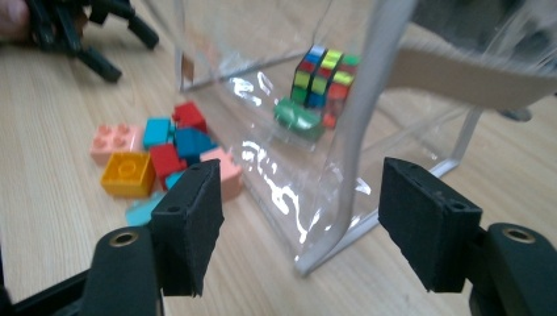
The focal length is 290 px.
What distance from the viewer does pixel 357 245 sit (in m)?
0.225

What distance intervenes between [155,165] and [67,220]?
0.081 m

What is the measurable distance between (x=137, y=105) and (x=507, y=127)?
426mm

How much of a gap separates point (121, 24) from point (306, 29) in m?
0.284

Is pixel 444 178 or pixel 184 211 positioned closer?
pixel 184 211

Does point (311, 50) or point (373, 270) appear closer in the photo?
point (373, 270)

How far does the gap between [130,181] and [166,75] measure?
0.172 m

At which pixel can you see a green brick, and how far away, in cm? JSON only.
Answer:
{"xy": [298, 117], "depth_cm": 27.0}

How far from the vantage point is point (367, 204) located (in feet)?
0.818

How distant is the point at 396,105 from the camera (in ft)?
1.132

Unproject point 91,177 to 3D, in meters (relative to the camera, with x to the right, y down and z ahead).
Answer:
(-0.163, 0.017, 0.248)

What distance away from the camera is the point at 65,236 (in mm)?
213

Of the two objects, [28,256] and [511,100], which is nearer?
[511,100]

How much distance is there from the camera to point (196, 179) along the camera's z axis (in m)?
0.084

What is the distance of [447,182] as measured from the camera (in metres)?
0.273

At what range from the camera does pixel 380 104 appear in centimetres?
34.4

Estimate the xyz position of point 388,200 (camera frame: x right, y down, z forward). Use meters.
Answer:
(0.037, 0.014, 0.096)

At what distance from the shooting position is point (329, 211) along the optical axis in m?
0.244
